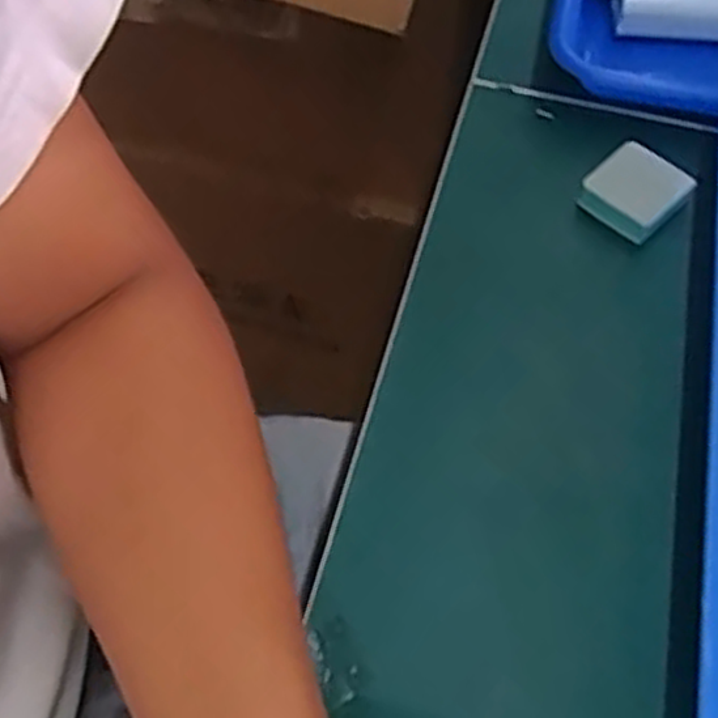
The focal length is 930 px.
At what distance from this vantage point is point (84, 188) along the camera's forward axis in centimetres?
30.7

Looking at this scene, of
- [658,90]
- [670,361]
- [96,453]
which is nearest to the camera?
[96,453]

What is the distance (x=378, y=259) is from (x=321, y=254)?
0.06 meters

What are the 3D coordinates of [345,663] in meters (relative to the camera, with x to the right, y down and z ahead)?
(-0.004, 0.102, 0.316)

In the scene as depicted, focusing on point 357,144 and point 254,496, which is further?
point 357,144

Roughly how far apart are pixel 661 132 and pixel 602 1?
0.350ft

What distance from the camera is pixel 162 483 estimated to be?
0.955 feet

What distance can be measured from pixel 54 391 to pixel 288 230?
1.951 ft

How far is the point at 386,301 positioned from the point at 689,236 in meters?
0.50

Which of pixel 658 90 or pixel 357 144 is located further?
pixel 357 144

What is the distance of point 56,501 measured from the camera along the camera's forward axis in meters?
0.31

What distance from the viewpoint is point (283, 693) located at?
257 mm

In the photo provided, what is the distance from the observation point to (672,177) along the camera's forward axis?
418mm

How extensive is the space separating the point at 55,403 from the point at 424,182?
0.53 meters

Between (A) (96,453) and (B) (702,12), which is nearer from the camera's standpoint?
(A) (96,453)

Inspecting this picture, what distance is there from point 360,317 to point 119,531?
623 millimetres

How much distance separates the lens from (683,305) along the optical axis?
386 mm

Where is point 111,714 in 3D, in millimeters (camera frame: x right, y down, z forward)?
(-102, 148, 398)

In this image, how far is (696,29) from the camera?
476 millimetres

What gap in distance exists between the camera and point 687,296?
0.39 meters

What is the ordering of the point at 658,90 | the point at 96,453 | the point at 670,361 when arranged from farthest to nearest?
the point at 658,90 → the point at 670,361 → the point at 96,453

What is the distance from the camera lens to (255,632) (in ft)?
0.88

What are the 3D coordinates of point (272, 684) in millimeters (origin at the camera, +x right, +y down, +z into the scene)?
(-23, 88, 257)
